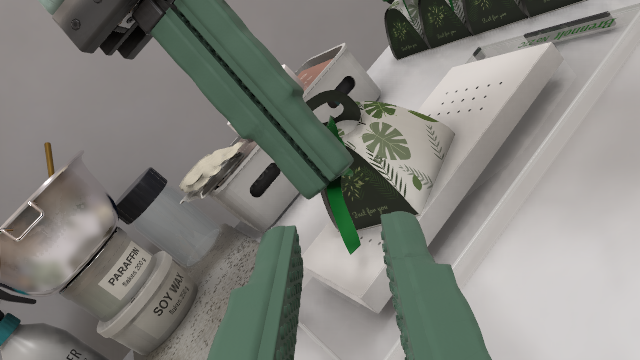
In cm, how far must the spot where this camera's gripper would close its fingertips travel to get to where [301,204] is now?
34.8

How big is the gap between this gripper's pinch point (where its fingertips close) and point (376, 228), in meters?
0.141

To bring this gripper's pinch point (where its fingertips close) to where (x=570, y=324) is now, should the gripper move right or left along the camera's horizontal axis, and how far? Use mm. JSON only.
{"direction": "right", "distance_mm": 90}

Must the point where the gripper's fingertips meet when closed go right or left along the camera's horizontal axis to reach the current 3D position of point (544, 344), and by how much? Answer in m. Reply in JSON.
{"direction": "right", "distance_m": 0.081}

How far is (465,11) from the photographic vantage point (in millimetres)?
479

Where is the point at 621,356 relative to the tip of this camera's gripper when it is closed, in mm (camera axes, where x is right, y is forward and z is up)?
(96, 8, -40)

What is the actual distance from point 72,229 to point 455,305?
41.9 centimetres

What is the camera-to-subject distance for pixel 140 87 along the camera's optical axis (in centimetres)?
68.9

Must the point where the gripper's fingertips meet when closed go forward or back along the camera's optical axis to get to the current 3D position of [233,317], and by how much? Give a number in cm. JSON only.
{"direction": "back", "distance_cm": 5.0}

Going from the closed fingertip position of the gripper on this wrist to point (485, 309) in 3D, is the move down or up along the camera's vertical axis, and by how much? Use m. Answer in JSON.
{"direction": "down", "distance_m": 0.039}

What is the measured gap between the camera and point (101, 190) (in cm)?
49.1

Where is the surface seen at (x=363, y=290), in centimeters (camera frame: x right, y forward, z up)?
(2.3, 26.9, -5.8)

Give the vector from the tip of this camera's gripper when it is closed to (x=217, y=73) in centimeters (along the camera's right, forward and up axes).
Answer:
(-5.0, 4.6, 6.5)

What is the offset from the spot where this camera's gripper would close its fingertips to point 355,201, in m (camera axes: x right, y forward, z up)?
(0.014, 0.139, 0.008)

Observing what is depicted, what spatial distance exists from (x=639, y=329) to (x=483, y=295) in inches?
2.89

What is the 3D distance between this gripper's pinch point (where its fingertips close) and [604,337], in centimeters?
10.4

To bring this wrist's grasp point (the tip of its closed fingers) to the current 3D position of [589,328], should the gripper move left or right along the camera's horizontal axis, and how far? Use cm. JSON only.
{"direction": "right", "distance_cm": 9.4}

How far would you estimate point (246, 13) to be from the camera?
0.740m

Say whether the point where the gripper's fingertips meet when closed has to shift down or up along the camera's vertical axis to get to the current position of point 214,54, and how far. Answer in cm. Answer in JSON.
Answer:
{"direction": "up", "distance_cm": 7.4}

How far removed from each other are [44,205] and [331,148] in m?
0.333
